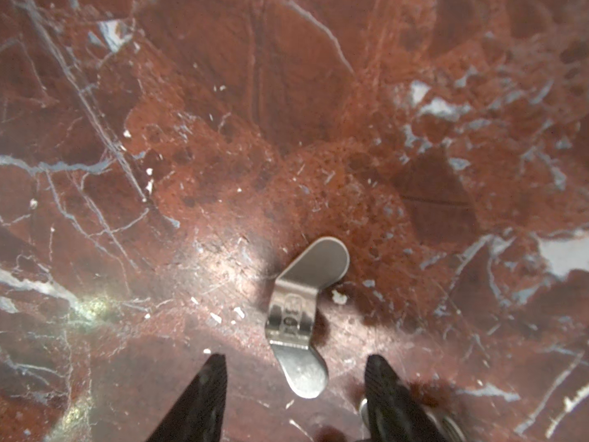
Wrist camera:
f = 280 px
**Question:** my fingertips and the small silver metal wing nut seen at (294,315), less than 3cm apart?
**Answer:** Yes.

